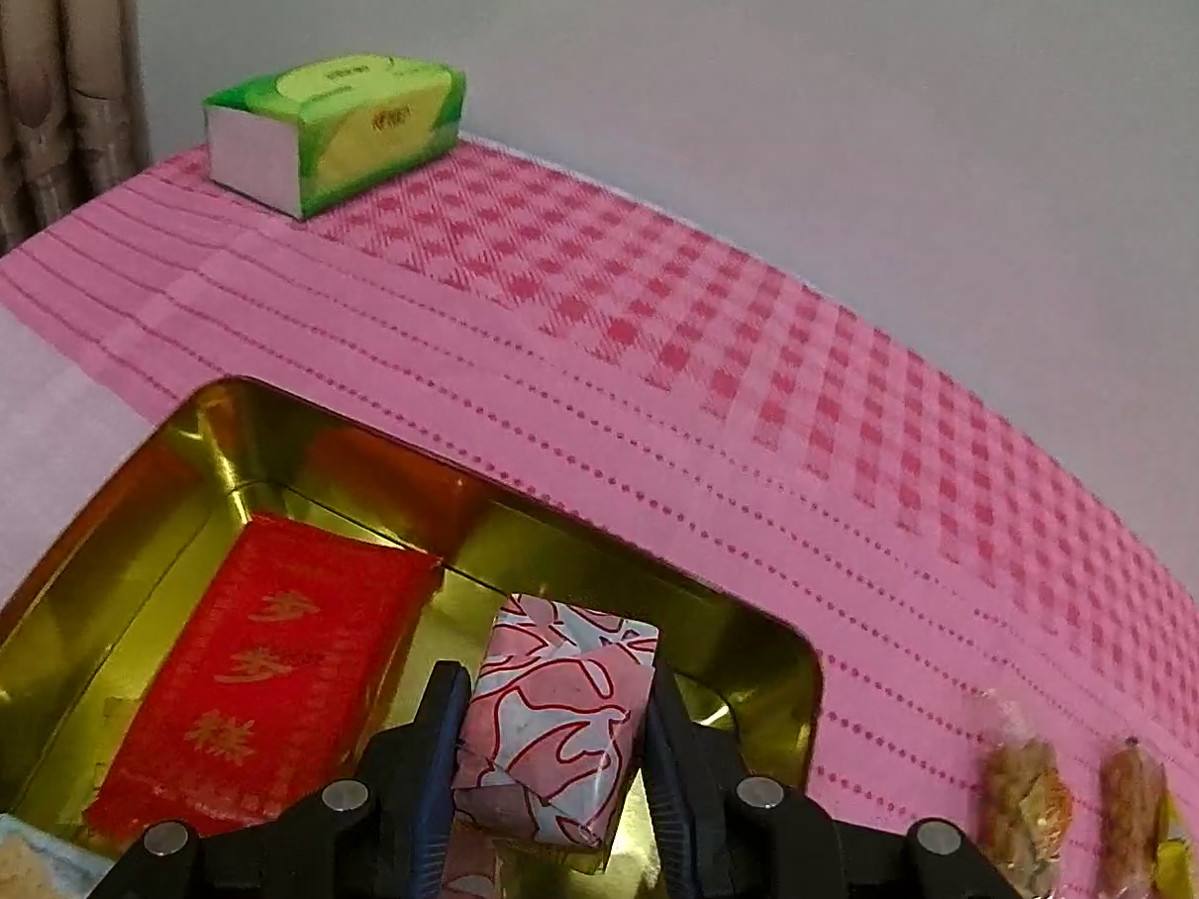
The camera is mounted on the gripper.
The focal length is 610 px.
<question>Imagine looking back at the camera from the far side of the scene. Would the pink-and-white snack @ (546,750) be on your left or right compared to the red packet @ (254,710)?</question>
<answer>left</answer>
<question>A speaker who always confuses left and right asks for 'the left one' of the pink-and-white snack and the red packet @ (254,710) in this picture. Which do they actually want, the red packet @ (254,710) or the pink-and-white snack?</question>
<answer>the pink-and-white snack</answer>
